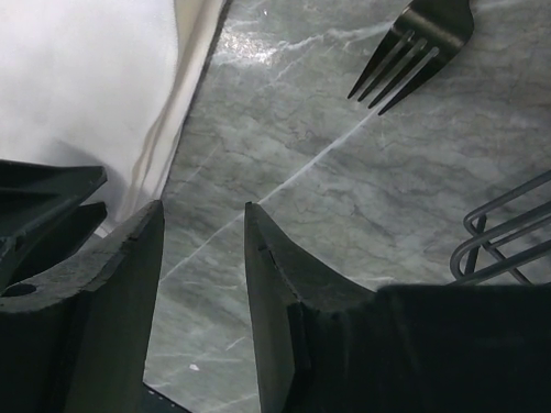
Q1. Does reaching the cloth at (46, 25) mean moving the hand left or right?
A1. Left

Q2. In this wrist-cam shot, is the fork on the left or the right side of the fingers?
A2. Right

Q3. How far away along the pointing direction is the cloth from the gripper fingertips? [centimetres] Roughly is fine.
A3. About 15 cm

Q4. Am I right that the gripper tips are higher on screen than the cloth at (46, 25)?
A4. No

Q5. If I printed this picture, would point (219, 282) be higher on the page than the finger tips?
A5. No

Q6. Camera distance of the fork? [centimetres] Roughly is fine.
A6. About 17 cm

